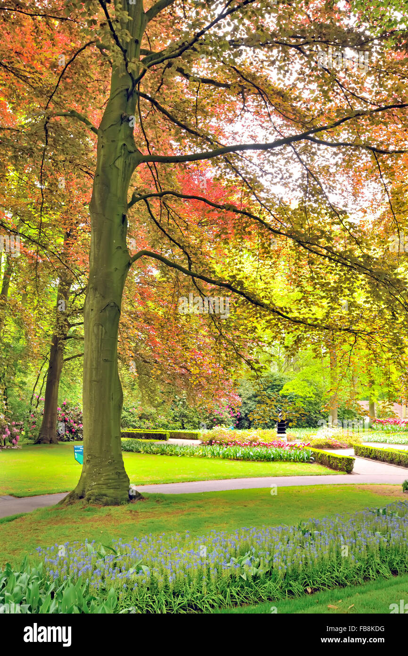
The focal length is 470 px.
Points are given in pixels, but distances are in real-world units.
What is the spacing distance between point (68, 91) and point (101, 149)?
2.34 meters

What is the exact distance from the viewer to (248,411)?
31.1m

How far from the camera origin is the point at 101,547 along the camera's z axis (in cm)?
490

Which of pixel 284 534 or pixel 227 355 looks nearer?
pixel 284 534

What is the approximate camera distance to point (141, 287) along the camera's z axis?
16.5m

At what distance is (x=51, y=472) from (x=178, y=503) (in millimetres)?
6562

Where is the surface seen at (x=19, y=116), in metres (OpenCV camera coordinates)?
(-6.32, -7.23, 15.97)

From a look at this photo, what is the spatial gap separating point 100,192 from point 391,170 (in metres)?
5.57

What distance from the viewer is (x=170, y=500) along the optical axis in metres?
8.84

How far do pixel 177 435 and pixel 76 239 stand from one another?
1438cm

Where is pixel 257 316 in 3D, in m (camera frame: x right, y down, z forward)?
(1.15, -0.24, 10.02)

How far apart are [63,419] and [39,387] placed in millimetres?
4647

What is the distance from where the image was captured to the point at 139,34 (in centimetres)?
901

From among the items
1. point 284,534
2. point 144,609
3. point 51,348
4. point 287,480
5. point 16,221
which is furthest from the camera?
point 51,348

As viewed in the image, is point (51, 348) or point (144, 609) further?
point (51, 348)

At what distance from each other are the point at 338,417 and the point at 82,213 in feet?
92.1

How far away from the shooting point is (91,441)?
320 inches

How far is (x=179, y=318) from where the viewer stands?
1242cm

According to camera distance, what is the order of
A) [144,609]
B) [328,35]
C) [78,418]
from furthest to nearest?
[78,418] > [328,35] > [144,609]

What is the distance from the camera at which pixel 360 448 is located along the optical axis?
20.9 m

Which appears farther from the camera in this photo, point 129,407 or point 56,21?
point 129,407

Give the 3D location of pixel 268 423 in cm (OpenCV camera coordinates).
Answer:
(133, 197, 962)

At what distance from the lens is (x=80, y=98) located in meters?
10.1
